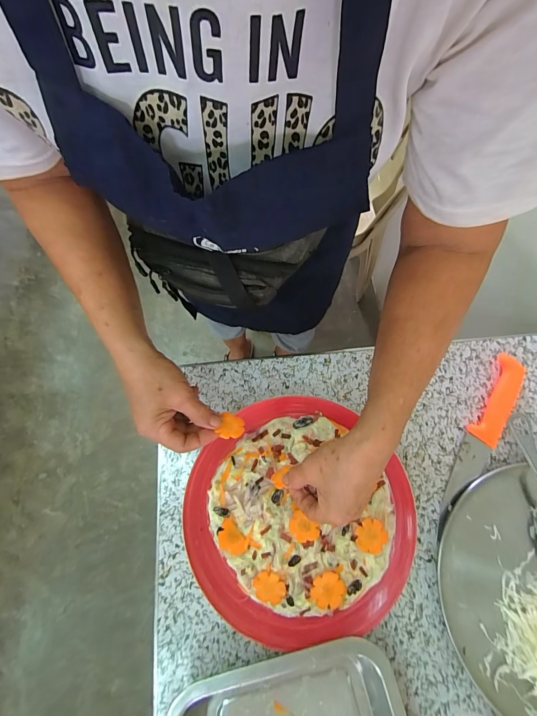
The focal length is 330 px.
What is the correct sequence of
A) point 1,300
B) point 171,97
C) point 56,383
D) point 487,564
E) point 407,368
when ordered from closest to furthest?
point 171,97 < point 407,368 < point 487,564 < point 56,383 < point 1,300

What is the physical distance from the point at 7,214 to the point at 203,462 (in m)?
1.689

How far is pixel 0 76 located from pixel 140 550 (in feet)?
3.957

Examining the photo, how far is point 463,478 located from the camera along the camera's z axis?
0.412m

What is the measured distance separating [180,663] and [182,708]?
0.166ft

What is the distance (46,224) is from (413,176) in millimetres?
329

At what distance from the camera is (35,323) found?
51.07 inches

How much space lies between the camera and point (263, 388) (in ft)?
1.500

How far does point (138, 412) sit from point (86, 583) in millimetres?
1026

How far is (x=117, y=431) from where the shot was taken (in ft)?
3.771

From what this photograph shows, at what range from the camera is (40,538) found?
1.036m

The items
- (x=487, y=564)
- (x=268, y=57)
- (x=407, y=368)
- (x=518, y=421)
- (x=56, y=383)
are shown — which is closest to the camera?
(x=268, y=57)

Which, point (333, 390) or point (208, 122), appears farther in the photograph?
point (333, 390)

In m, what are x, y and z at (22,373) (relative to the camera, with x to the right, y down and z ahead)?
(-0.927, 0.059, 1.236)

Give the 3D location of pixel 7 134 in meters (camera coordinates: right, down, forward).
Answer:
(-0.196, -0.167, 0.245)

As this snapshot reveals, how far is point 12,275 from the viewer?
4.569ft

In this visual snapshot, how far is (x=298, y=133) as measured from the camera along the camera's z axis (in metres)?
0.203

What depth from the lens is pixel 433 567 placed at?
0.385 meters

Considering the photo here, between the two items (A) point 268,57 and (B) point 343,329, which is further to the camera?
(B) point 343,329

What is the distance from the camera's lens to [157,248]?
15.55 inches

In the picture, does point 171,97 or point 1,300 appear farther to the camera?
point 1,300

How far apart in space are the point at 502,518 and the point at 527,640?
0.386ft

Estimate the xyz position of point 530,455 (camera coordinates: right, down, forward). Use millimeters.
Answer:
(329, 122, 411)
